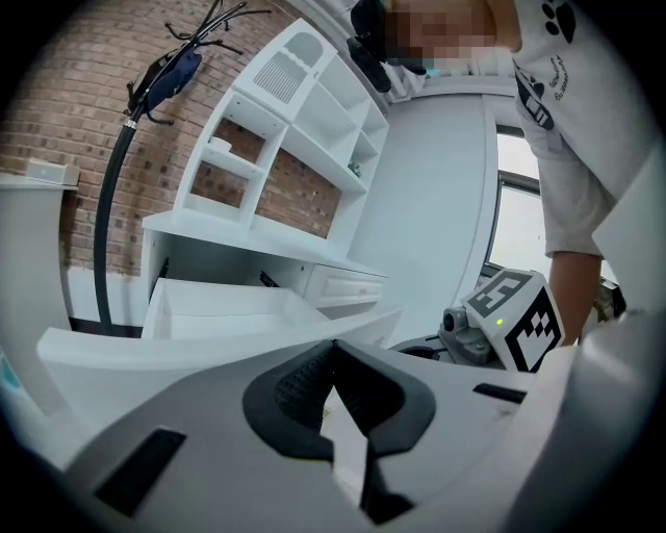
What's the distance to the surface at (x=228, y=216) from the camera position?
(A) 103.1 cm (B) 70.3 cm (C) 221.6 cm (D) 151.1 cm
(B)
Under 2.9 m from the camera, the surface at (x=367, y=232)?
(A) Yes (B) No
(A)
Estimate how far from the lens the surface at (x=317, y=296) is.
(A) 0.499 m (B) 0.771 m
(A)
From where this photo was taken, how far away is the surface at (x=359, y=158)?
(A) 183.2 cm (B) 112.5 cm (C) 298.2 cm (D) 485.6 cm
(B)
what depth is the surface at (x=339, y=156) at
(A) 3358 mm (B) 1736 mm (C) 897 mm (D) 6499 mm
(C)
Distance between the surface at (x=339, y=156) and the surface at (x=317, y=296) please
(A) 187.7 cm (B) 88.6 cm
(B)
